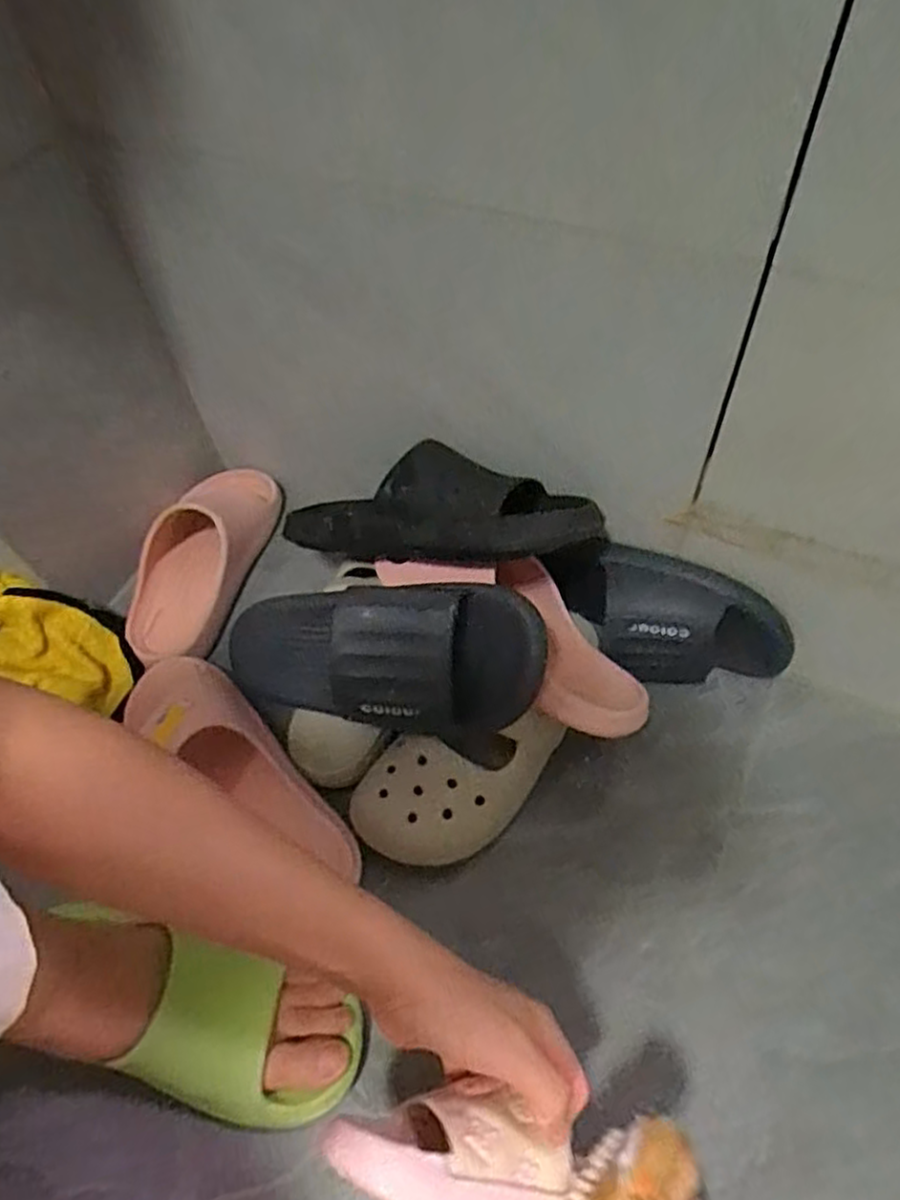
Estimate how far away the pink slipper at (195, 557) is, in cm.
70.2
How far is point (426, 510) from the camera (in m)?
0.523
